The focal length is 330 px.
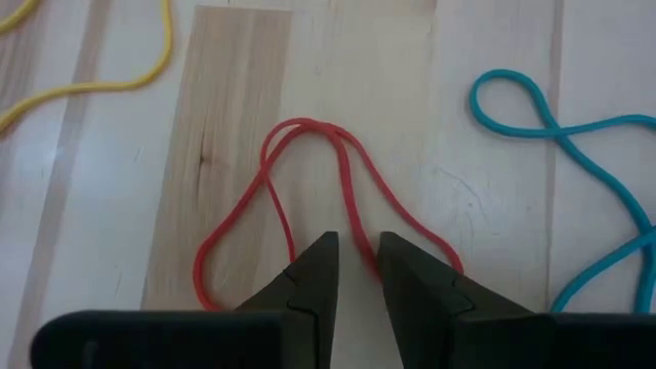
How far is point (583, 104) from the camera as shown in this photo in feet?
0.35

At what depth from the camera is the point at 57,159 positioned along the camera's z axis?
0.383ft

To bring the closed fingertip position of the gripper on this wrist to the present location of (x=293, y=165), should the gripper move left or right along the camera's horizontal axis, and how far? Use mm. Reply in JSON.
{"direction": "left", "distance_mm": 23}

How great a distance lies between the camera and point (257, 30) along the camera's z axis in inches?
4.58

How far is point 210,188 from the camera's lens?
0.367 feet

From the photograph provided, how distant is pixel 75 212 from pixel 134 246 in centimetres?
2.5

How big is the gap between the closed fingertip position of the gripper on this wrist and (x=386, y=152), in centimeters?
3.1

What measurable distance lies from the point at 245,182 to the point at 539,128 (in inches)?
3.84

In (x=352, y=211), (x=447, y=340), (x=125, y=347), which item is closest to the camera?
(x=125, y=347)

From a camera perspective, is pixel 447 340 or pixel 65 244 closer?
pixel 447 340

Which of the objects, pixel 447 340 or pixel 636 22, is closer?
pixel 447 340

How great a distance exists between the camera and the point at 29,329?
0.11 meters

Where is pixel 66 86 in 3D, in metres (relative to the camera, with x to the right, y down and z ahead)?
(-0.095, -0.036, 0.119)

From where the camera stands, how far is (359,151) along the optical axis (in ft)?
0.35

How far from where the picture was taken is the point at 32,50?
0.12m

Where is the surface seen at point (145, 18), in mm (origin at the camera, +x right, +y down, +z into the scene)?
(-67, -61, 120)

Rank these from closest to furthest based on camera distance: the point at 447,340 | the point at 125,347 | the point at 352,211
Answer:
the point at 125,347
the point at 447,340
the point at 352,211

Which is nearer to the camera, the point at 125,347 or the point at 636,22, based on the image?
the point at 125,347

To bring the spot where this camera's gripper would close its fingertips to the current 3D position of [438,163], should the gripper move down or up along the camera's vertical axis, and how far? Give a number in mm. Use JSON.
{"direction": "up", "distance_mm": 26}

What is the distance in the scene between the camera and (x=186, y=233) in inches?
4.37

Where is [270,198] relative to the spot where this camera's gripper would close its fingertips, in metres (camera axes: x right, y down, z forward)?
(-0.030, -0.015, 0.001)

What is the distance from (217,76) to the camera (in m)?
0.12

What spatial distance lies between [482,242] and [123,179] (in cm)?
12.1

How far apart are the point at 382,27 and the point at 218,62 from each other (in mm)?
58

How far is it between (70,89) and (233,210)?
7.6cm

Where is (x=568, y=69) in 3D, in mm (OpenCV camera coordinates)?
(78, -39, 108)

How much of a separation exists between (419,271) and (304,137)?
58 millimetres
